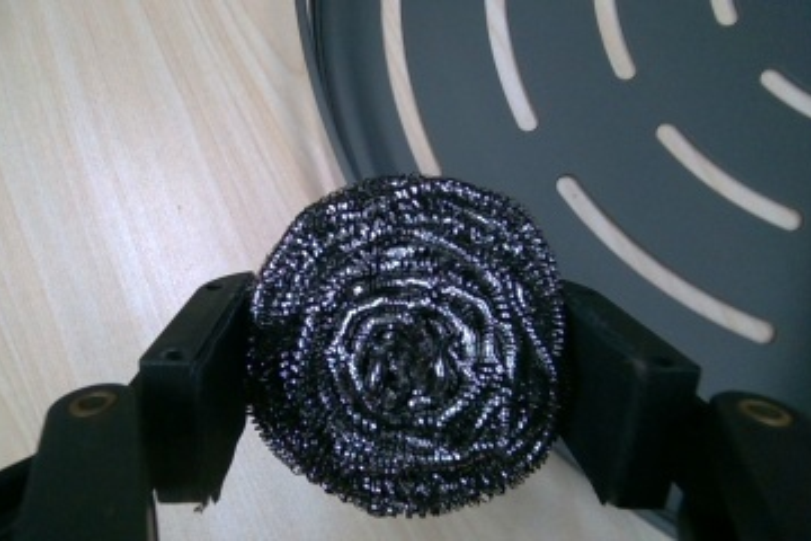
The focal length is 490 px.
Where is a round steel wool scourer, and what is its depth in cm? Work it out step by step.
Position in the image: (406, 384)
Opposite edges: (253, 346), (562, 346)
Apparent span = 562 - 253 = 309 px
Physical span ~ 4.5 cm
Depth = focal length * physical span / apparent span = 490 * 4.5 / 309 = 7.1 cm
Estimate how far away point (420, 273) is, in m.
0.07
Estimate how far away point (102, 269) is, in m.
0.19
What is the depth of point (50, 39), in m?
0.21
